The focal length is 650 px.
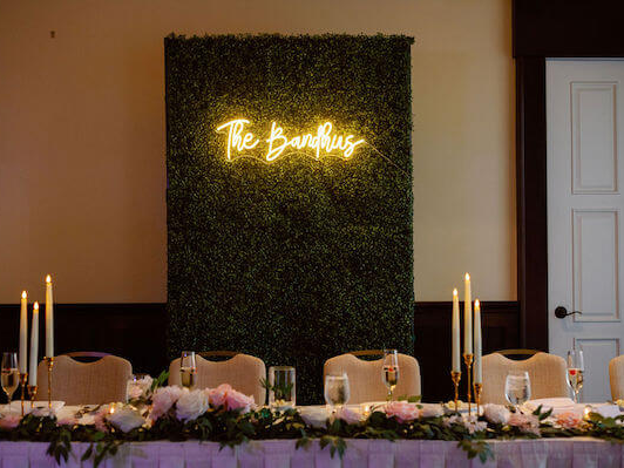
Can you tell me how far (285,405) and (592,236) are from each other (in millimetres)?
3706

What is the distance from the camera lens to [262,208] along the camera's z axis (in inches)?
184

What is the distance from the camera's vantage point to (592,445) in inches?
88.1

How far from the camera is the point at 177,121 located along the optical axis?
4.68m

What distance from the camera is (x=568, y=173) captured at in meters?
5.28

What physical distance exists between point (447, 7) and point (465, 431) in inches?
159

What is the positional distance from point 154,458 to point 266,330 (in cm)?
245

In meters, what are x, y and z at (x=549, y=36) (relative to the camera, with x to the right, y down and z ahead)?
(1.92, -1.60, 5.26)

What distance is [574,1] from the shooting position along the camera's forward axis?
526 centimetres

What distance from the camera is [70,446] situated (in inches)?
87.0

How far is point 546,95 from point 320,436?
13.1 ft

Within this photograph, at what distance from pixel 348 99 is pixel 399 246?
1138 mm

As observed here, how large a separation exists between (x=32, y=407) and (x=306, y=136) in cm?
268

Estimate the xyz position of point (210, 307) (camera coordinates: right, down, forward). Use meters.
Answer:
(-0.72, 0.53, 4.65)

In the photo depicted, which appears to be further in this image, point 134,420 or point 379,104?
point 379,104

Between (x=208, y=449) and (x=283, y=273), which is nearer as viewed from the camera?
(x=208, y=449)

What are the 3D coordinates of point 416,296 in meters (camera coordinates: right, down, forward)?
(0.86, 0.51, 5.30)

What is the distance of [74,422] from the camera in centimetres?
245

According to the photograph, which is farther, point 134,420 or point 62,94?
point 62,94

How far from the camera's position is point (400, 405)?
94.1 inches

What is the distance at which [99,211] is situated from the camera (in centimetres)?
529
